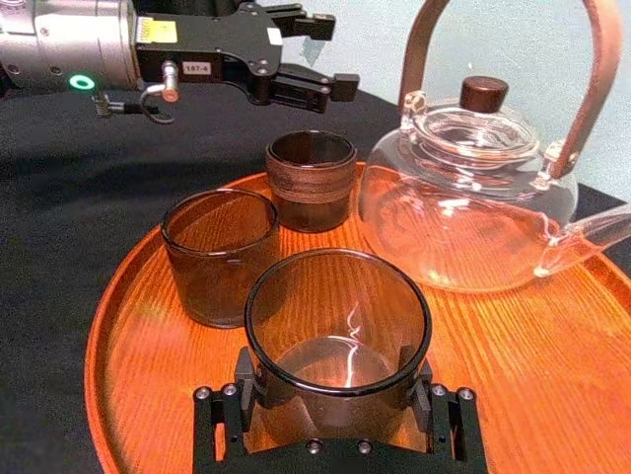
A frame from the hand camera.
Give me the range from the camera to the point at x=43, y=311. 24.6 centimeters or so.
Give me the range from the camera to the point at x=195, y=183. 38.3 centimeters or so.
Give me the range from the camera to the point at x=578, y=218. 34.2 centimeters or so.
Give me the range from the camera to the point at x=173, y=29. 26.3 centimeters or so.
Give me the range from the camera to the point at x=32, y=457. 17.6 centimeters or so.
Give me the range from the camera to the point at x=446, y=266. 23.9 centimeters or so.
